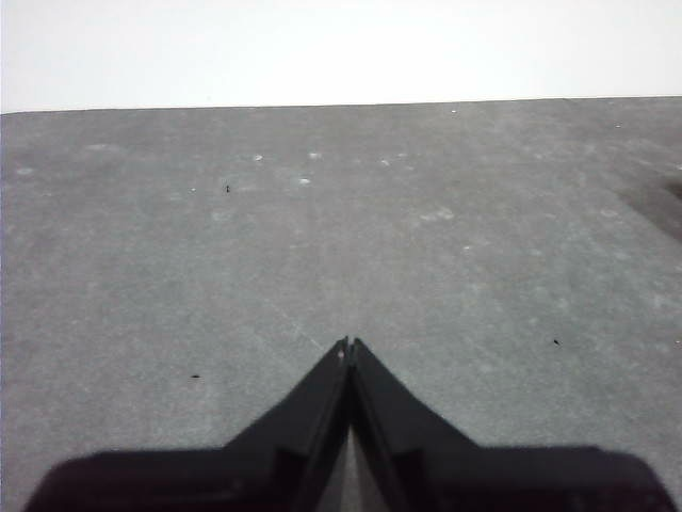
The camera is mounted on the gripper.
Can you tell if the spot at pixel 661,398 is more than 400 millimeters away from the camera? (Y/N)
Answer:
N
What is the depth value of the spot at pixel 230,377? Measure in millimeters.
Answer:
275 millimeters
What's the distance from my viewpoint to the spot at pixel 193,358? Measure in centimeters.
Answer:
28.6 centimeters
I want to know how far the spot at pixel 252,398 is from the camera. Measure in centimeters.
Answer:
26.2 centimeters
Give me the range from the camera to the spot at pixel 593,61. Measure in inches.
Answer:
29.4 inches
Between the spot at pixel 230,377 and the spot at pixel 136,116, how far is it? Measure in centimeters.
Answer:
51.5 centimeters
